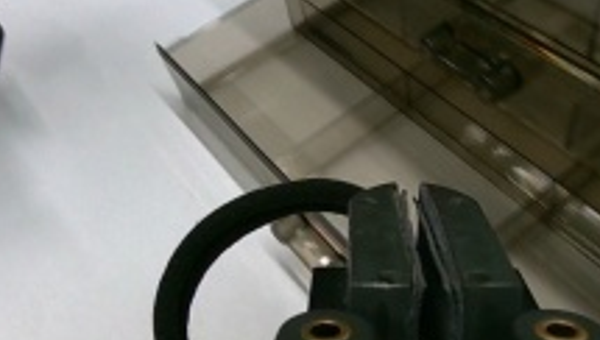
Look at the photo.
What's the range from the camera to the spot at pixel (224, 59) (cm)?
Depth: 27.3 cm.
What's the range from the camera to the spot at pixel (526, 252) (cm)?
Depth: 19.2 cm.
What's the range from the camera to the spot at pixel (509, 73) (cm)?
Depth: 17.1 cm.
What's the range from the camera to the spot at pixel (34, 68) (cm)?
Depth: 31.7 cm.
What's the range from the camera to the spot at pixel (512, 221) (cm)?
Depth: 20.1 cm.
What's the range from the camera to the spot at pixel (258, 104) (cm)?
Depth: 26.6 cm.
